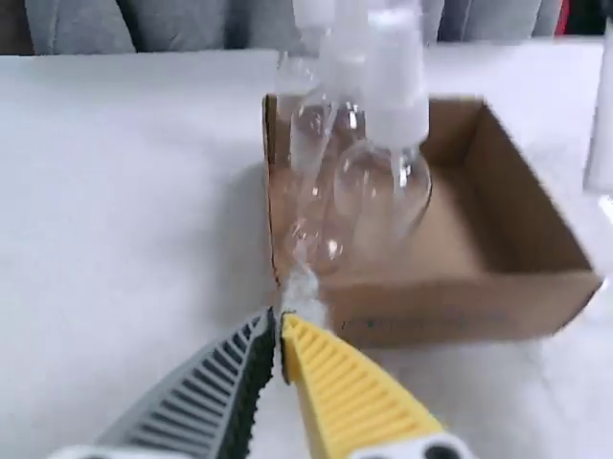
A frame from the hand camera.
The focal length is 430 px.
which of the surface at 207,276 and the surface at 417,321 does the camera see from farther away The surface at 207,276.
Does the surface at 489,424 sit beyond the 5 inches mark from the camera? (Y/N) Y.
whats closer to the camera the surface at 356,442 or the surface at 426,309 The surface at 356,442.
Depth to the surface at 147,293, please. About 11.6 inches.
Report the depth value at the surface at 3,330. About 10.6 inches.
